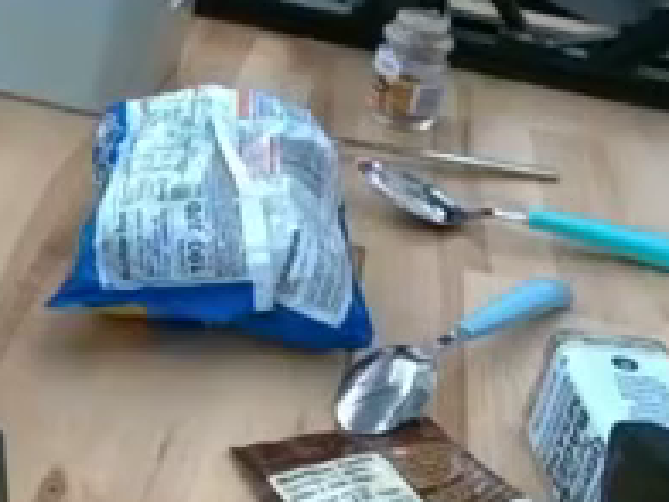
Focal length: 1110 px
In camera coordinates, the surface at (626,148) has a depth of 68cm.
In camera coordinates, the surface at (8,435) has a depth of 34cm.
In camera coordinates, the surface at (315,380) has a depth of 40cm.
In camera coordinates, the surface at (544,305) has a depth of 47cm.
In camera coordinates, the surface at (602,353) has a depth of 38cm.
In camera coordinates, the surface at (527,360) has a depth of 45cm.
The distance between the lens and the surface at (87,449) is 34cm.
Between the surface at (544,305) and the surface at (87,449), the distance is 21cm.
